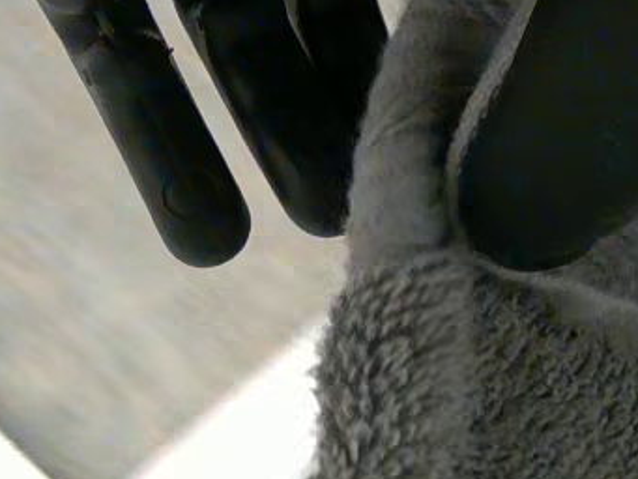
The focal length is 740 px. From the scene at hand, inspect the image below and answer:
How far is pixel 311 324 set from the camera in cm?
68.2

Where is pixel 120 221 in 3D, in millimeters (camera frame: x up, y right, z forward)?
(15, -168, 659)

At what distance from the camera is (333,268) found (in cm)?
68.0

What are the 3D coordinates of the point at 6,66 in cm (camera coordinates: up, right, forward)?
(14.2, -25.2, 63.6)

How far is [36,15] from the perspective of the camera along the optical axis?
63.2cm

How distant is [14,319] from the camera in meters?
0.66

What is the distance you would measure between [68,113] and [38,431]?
278 mm

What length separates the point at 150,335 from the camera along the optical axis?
0.67 metres

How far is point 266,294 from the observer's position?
677 mm

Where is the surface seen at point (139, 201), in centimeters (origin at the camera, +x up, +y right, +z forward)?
(3.3, -15.2, 65.8)

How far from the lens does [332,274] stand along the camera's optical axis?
2.231 feet

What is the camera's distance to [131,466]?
684mm

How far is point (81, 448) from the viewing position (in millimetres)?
681
